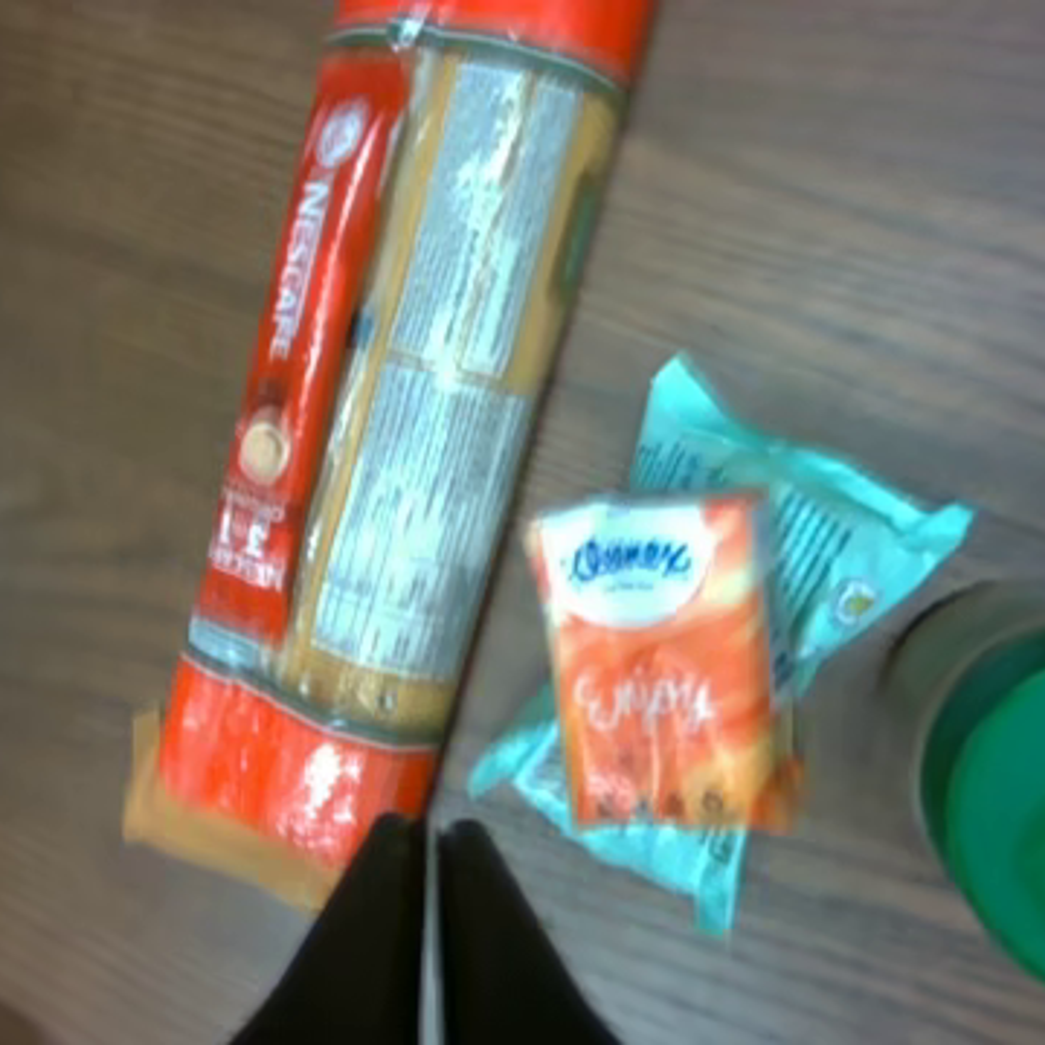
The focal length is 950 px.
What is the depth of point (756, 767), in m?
0.20
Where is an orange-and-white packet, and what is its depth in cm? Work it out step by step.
Position in the image: (648, 564)
Opposite edges: (644, 501), (675, 822)
Size in the image = sqrt((675 - 644)^2 + (822 - 501)^2) = 322 px
Real size ≈ 7.1 cm
Distance from the camera = focal length * real size / size in the image = 950 * 7.1 / 322 = 20.9 cm
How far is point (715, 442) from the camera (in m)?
0.23
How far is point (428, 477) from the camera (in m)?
0.25
